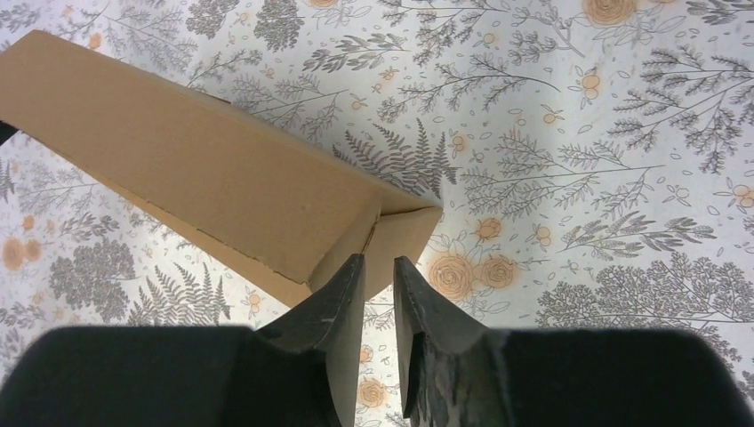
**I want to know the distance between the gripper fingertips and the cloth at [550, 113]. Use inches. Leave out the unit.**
10

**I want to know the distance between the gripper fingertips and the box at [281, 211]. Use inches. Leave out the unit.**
2

